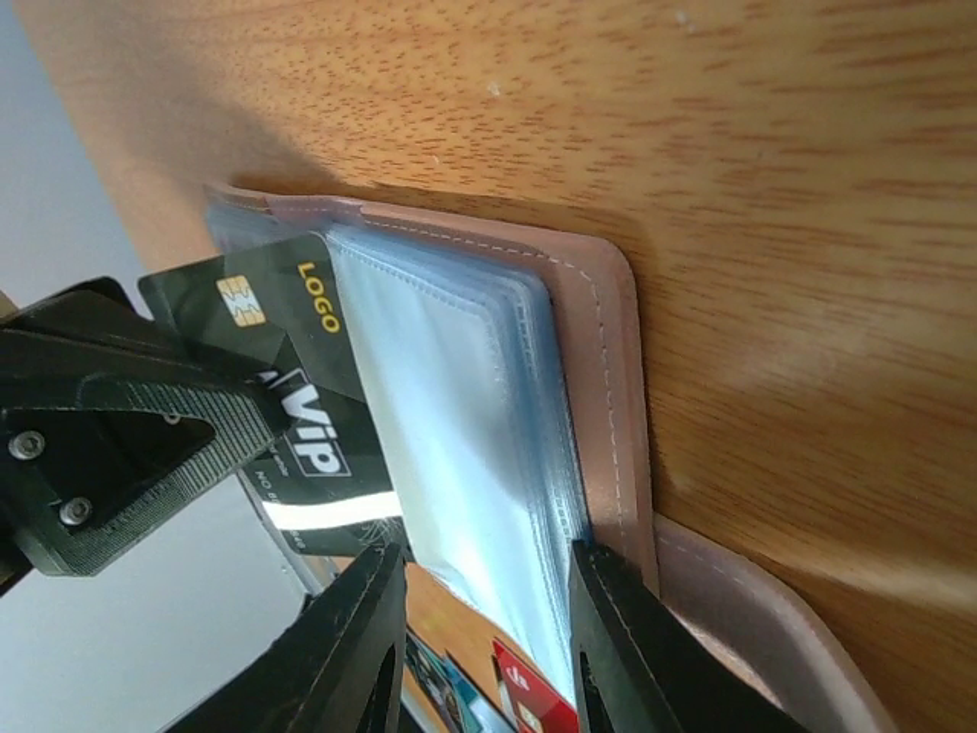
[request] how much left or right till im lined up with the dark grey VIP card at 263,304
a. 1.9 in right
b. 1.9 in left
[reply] b. 1.9 in left
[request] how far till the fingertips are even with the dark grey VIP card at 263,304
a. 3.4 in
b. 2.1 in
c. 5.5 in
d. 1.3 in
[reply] b. 2.1 in
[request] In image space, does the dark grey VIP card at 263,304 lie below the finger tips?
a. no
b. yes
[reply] a. no
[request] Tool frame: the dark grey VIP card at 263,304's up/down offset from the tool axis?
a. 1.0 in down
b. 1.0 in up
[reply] b. 1.0 in up
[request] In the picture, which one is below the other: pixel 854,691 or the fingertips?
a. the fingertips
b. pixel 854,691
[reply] b. pixel 854,691
